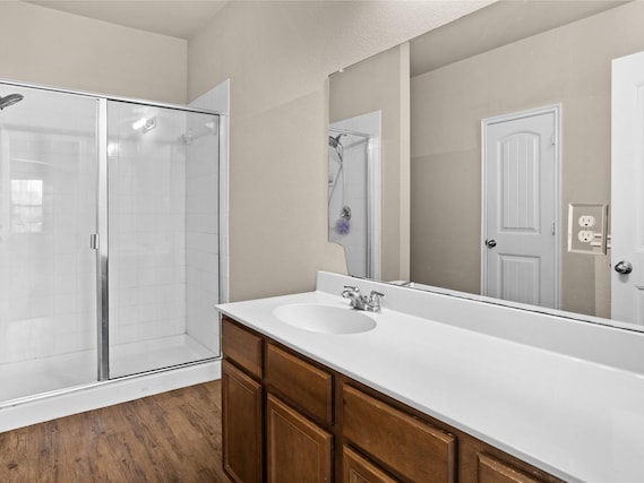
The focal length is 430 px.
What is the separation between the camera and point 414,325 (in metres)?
1.55

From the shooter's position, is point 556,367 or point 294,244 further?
point 294,244

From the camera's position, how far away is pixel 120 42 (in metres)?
3.42

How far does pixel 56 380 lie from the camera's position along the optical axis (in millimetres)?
2705

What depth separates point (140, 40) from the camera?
3508mm

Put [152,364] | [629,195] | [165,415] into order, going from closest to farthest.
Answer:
[629,195] < [165,415] < [152,364]

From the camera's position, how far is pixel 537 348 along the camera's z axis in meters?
1.26

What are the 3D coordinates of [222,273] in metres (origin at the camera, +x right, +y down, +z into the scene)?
(-0.73, 0.23, 3.08)

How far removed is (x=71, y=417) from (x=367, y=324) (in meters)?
1.96

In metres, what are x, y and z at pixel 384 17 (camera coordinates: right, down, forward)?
(0.26, -0.95, 1.82)

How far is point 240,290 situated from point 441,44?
194 cm

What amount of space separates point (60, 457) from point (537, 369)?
217 centimetres

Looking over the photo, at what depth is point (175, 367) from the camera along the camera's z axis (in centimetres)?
294

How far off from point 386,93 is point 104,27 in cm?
273

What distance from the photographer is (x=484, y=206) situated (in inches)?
57.4

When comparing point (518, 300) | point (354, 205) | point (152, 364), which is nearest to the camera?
point (518, 300)

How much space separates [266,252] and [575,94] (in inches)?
71.2

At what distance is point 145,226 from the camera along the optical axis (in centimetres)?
337

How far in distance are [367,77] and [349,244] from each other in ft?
2.54

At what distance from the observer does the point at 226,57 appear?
3.00m

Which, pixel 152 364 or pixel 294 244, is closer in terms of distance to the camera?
pixel 294 244

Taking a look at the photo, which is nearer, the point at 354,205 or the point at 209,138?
the point at 354,205

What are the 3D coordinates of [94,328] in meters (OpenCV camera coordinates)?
(-1.73, 0.66, 3.19)
